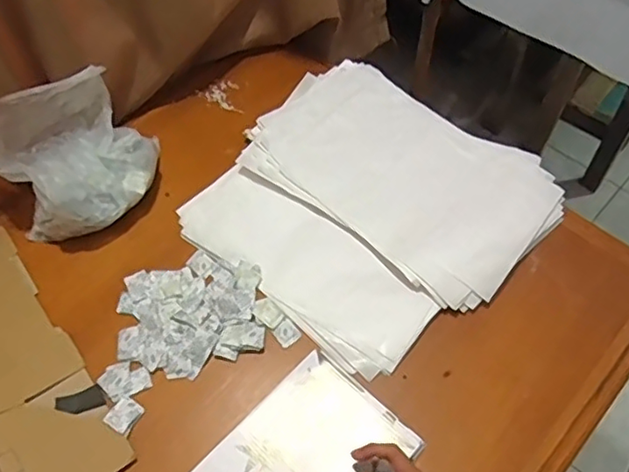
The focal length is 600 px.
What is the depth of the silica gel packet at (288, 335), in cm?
75.4
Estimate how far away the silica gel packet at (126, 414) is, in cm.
70.0
